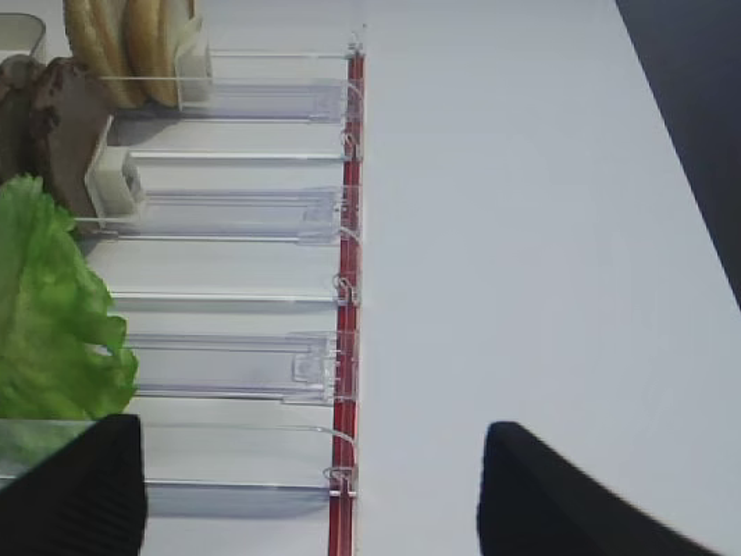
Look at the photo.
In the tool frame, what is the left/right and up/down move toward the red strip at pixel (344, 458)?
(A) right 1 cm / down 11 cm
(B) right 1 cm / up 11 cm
A
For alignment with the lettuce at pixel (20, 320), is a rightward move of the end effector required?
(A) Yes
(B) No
B
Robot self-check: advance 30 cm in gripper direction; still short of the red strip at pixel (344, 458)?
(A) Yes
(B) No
B
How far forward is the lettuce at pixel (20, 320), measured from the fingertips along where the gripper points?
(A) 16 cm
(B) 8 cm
A
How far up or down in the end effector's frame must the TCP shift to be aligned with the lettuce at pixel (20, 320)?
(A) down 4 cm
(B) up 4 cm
A
